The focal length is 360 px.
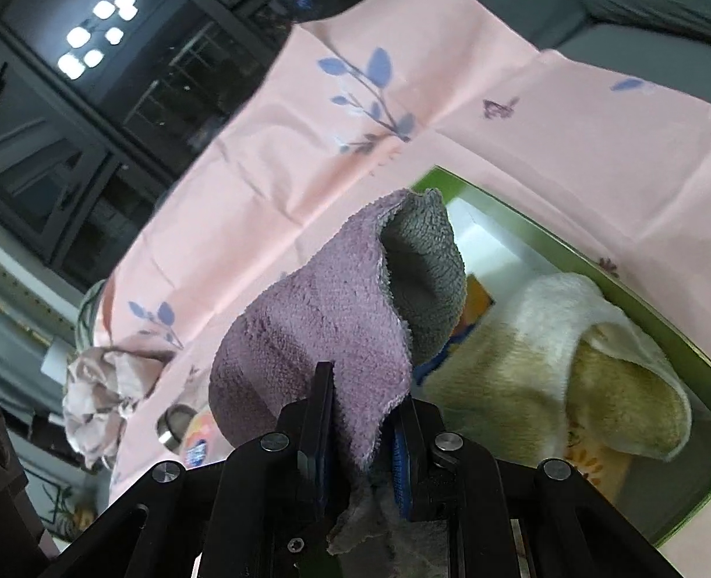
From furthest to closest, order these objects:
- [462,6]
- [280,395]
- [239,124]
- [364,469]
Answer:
1. [239,124]
2. [462,6]
3. [280,395]
4. [364,469]

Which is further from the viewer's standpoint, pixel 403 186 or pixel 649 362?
pixel 403 186

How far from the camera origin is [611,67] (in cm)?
30.1

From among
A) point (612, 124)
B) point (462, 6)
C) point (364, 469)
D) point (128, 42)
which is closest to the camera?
point (364, 469)

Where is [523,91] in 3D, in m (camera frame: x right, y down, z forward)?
(0.217, -0.253, 0.377)

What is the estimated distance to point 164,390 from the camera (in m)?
0.593

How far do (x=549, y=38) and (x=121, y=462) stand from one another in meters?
1.118

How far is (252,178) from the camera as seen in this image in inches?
21.50

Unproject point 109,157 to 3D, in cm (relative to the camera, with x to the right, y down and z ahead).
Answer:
(-87.4, -45.9, 99.5)

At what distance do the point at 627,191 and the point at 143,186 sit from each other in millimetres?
1348

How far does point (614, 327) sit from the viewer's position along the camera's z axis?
11.2cm

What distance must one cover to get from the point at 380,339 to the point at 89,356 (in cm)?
77.7

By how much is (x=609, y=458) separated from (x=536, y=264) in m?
0.139

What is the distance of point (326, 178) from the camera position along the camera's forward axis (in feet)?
1.748

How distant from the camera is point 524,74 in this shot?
39.7 cm

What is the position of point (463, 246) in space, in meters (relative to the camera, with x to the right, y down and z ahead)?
(0.092, -0.036, 0.296)

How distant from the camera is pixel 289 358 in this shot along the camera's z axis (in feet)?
0.433

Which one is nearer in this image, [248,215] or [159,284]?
[248,215]

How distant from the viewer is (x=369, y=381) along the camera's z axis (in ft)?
0.317

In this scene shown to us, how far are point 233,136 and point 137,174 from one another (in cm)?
77.5

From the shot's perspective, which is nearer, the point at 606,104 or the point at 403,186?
the point at 606,104

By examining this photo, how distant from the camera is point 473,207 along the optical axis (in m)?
0.262
